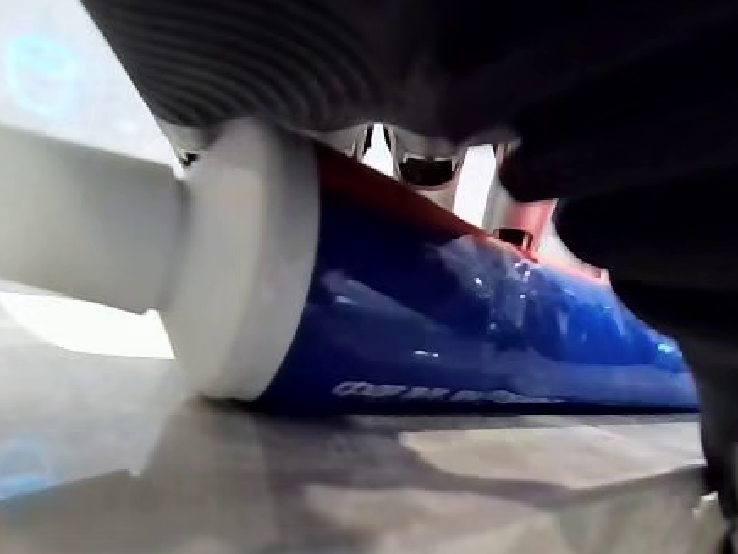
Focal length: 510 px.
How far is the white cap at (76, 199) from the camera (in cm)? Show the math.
True size ≈ 2.0 cm
Edges: (55, 290), (89, 147)
Size in pixels = √((89 - 55)² + (290 - 147)²) = 147 px
Depth = focal length · true size / size in pixels = 510 · 2.0 / 147 = 6.9 cm
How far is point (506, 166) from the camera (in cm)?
5.8
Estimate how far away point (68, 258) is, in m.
0.07
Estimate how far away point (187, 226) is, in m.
0.07
